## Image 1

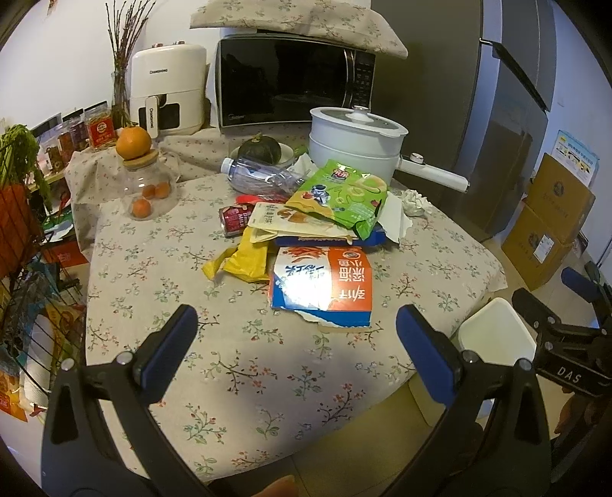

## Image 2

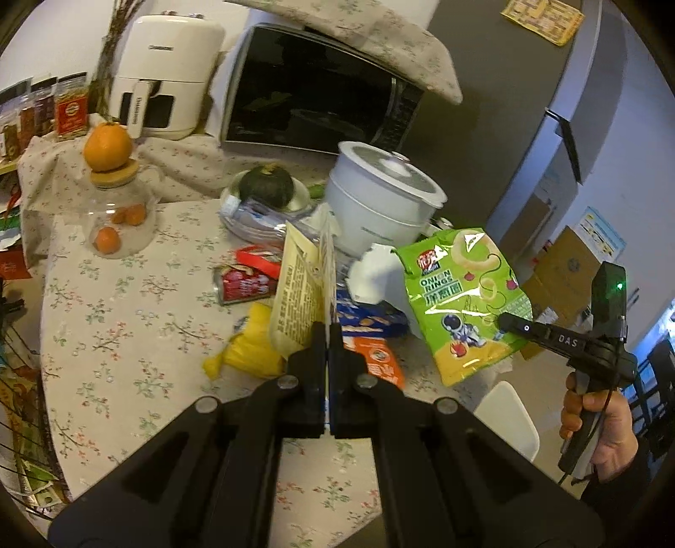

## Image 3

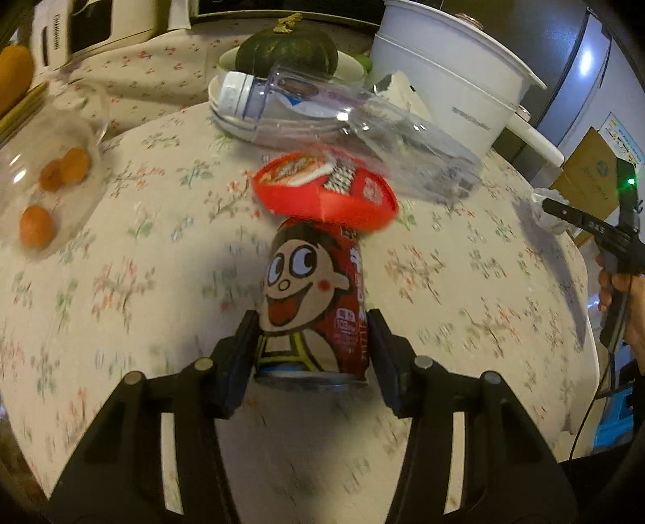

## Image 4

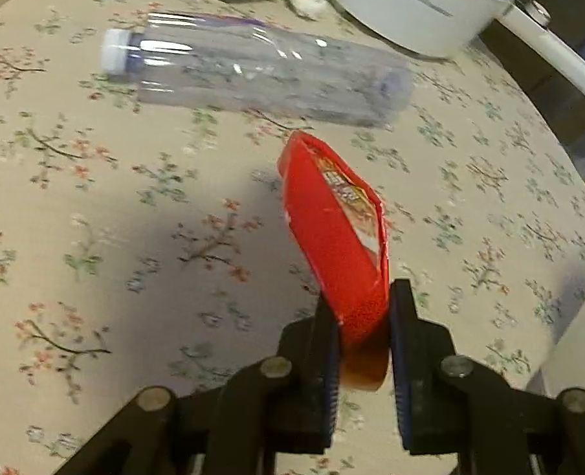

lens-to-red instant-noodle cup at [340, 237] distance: 10.8 centimeters.
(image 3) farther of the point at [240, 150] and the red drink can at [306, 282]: The point at [240, 150].
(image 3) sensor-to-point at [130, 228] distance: 15.2 centimeters.
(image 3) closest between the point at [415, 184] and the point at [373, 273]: The point at [373, 273].
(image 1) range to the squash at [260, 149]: 46.9 centimeters.
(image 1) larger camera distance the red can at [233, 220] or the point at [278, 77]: The point at [278, 77].
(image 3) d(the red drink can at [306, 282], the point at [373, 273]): 8.3 centimeters.
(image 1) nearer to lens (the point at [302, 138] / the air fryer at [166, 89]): The air fryer at [166, 89].
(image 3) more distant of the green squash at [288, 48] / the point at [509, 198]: The point at [509, 198].
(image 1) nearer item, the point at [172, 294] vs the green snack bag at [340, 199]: The point at [172, 294].
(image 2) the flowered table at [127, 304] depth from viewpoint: 26.4 centimeters.
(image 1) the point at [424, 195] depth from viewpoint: 70.0 centimeters.
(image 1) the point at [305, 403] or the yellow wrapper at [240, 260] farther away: The yellow wrapper at [240, 260].
